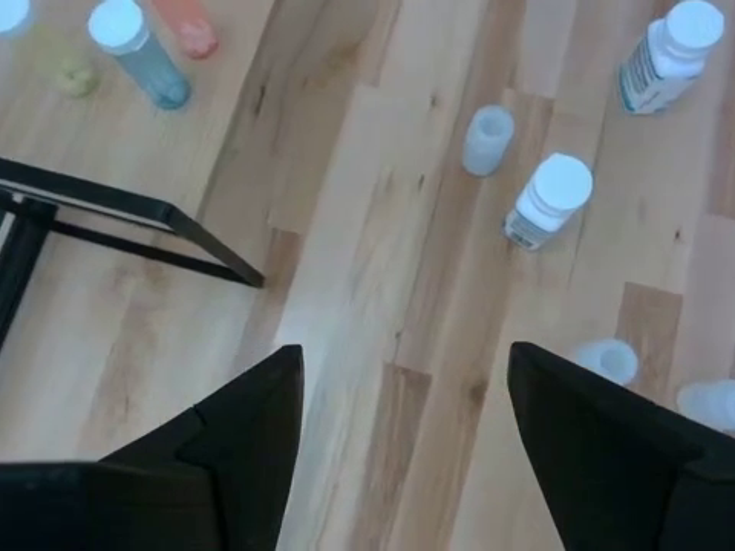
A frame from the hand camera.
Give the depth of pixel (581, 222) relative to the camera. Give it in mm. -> 417mm
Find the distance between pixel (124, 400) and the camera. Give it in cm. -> 40.5cm
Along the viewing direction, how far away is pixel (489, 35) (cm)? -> 45.8cm
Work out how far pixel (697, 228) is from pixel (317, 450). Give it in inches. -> 14.2in
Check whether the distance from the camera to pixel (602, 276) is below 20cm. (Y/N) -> N
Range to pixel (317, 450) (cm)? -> 39.0cm
